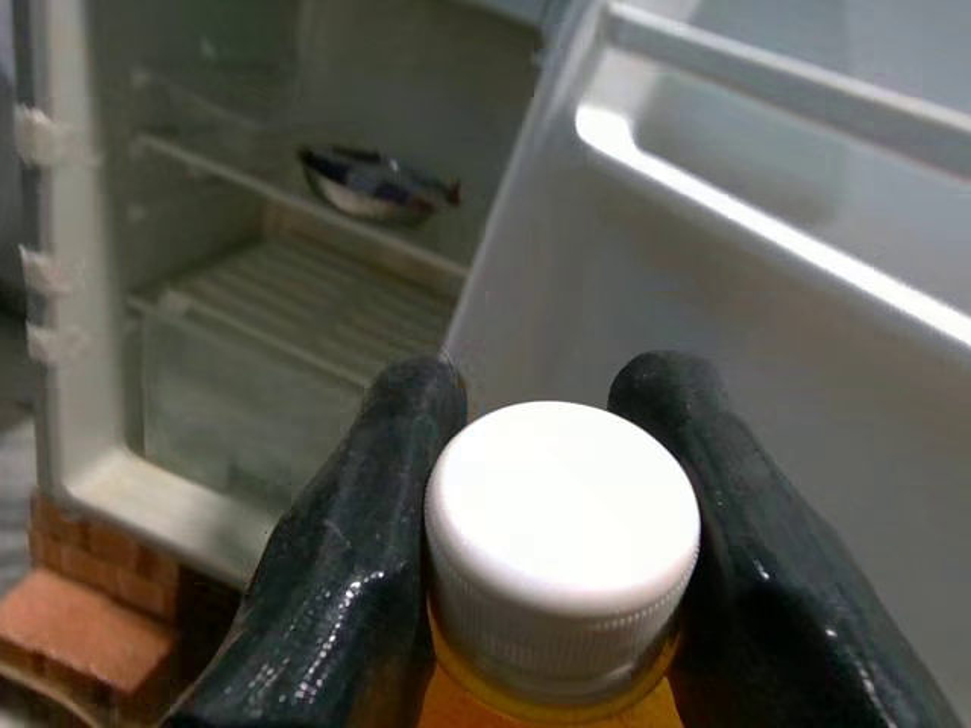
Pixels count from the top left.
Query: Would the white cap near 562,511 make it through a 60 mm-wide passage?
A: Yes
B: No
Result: A
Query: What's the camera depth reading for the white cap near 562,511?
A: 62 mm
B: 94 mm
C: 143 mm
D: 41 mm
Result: A
